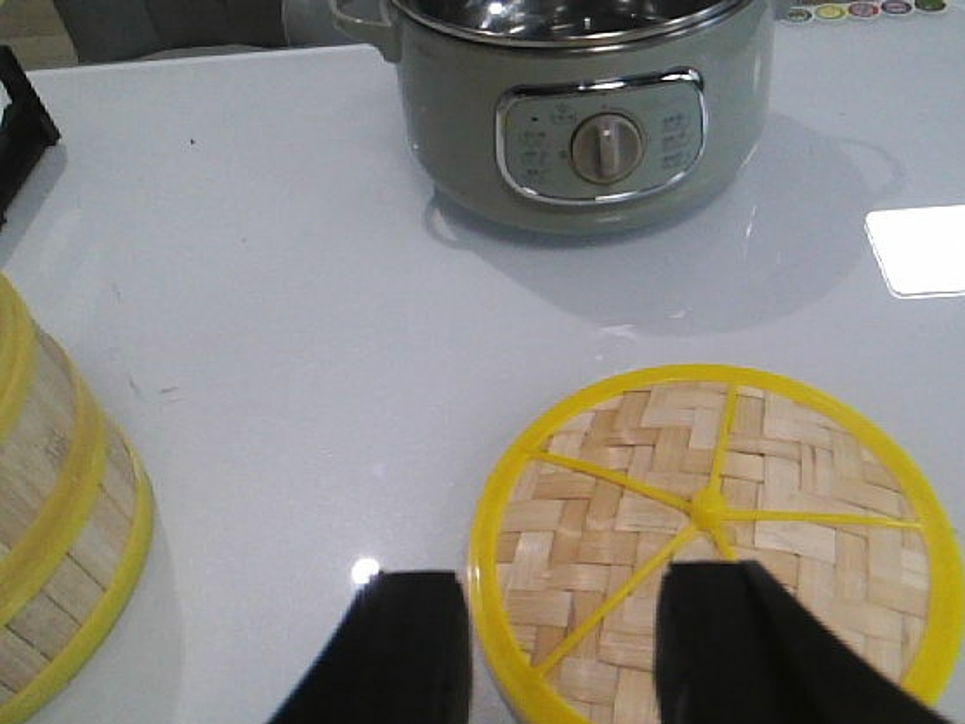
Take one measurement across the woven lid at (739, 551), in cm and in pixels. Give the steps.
Physical span ≈ 21.8 cm
Edge pixels: (486, 651), (922, 479)
Span in the image = sqrt((922 - 486)^2 + (651 - 479)^2) = 469 px
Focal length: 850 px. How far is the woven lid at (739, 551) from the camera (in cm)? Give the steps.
Depth = focal length * physical span / span in the image = 850 * 21.8 / 469 = 39.5 cm
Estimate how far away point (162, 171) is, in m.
0.649
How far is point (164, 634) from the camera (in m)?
0.401
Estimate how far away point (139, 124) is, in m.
0.695
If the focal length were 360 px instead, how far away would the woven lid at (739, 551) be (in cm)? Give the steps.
Depth = focal length * physical span / span in the image = 360 * 21.8 / 469 = 16.7 cm
